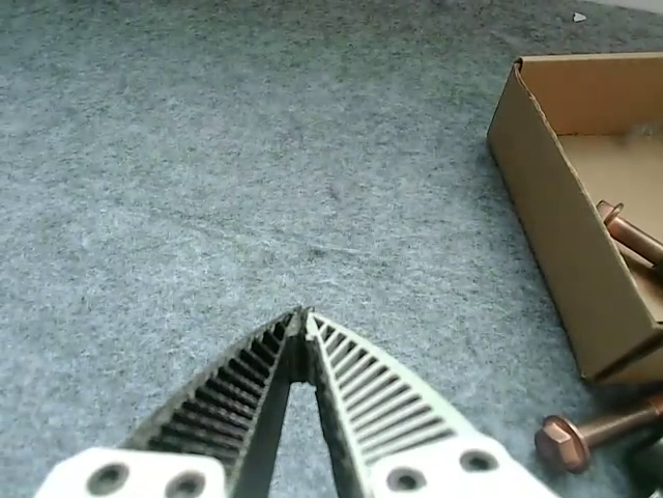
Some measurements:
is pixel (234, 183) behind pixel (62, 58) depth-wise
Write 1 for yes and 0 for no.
0
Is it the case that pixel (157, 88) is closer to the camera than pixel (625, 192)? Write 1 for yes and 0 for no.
0
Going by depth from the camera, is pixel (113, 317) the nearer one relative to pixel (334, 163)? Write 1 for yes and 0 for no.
1
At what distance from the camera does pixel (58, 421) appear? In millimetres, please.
178 mm
